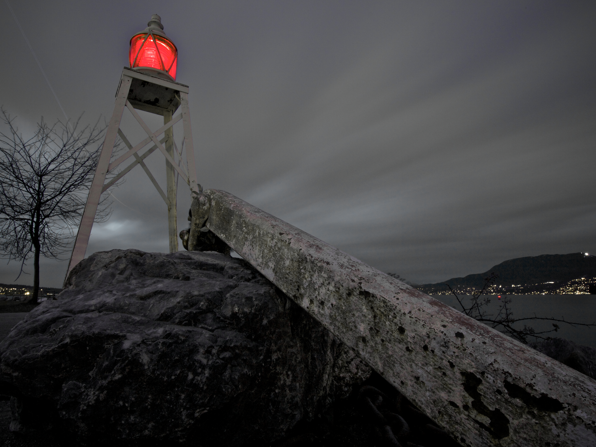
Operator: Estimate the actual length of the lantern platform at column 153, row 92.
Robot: Approximately 0.89 metres.
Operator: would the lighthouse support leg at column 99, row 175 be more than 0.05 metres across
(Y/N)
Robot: Y.
